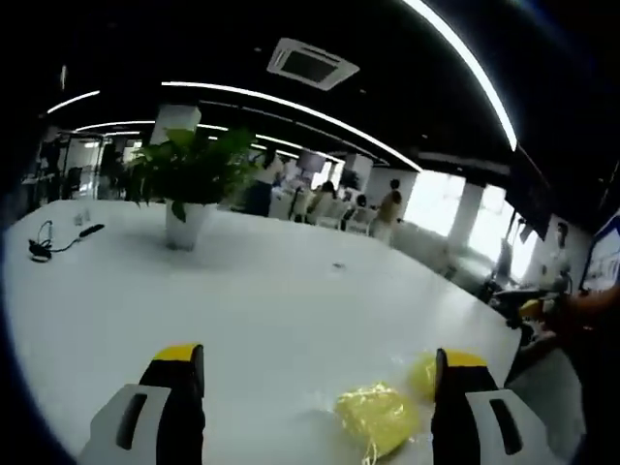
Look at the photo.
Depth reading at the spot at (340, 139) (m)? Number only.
5.16
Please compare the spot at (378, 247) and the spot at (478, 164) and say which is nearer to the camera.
spot at (378, 247)
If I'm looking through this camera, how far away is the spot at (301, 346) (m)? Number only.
0.29
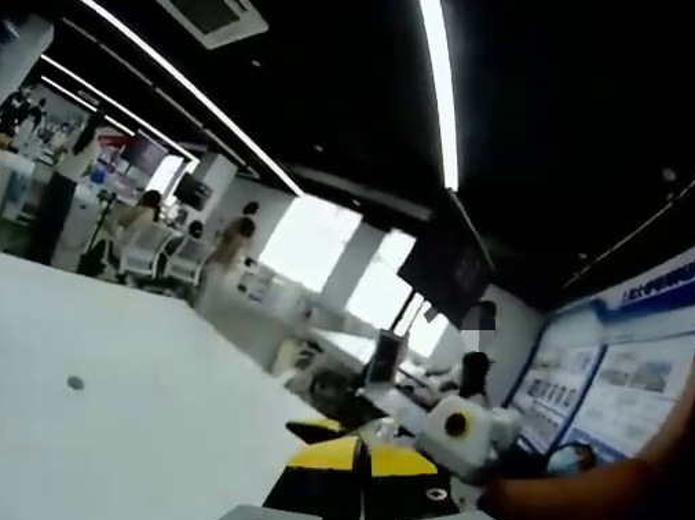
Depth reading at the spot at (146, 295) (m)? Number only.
0.95
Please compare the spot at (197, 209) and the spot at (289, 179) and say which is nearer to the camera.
spot at (197, 209)
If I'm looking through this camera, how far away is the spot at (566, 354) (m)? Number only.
2.34
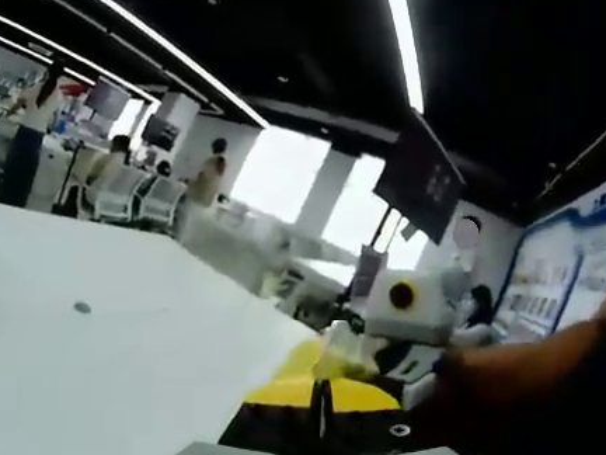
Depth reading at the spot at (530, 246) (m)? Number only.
3.09
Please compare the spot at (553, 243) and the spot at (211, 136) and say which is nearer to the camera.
spot at (553, 243)
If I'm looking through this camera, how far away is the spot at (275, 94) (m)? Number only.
4.49
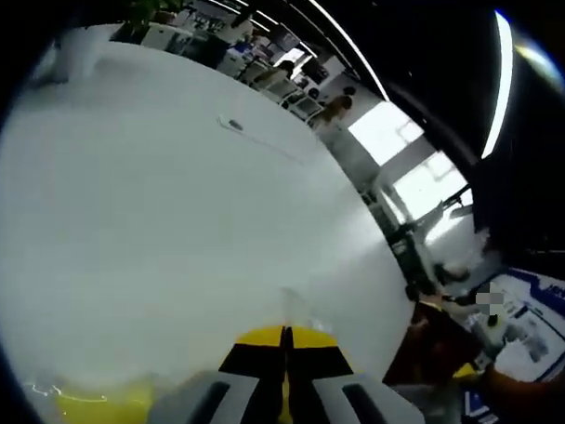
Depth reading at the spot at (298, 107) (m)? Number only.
2.83
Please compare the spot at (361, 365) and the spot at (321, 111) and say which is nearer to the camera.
spot at (361, 365)
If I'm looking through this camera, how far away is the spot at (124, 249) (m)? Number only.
0.12
